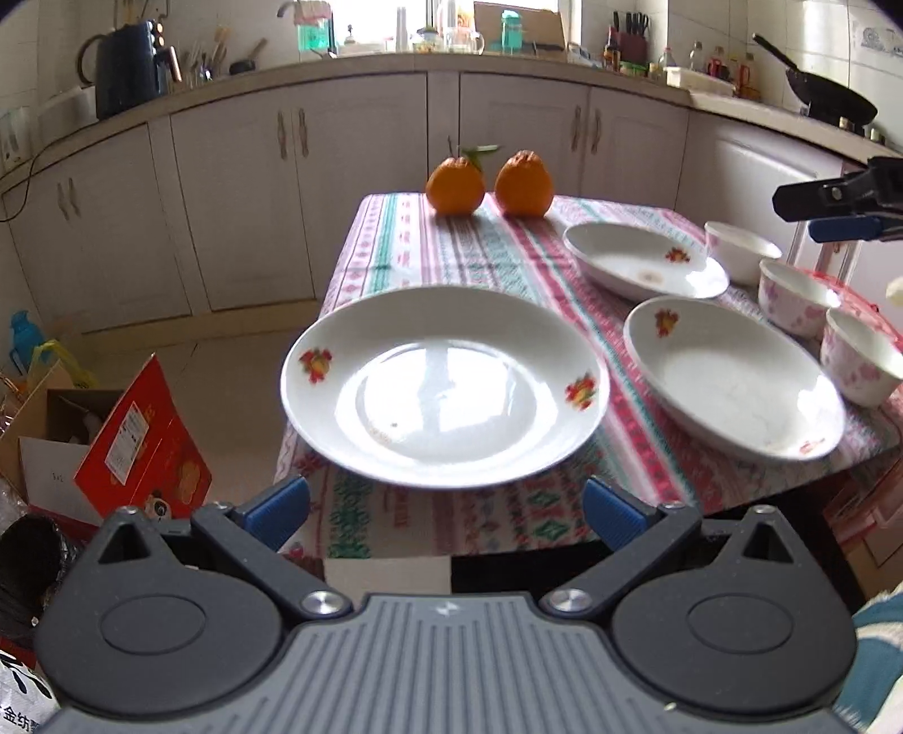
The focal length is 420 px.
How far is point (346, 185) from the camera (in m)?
1.07
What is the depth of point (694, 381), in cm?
26.7
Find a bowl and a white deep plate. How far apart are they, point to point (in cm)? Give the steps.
Bowl: at (794, 301), depth ≈ 30.2 cm
White deep plate: at (446, 385), depth ≈ 26.0 cm
Gap across the image ≈ 35.0 cm
Depth gap = 30.2 - 26.0 = 4.2 cm
Total distance = √(gap across the image² + depth gap²) = √(35.0² + 4.2²) = 35.3 cm
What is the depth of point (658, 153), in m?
1.08
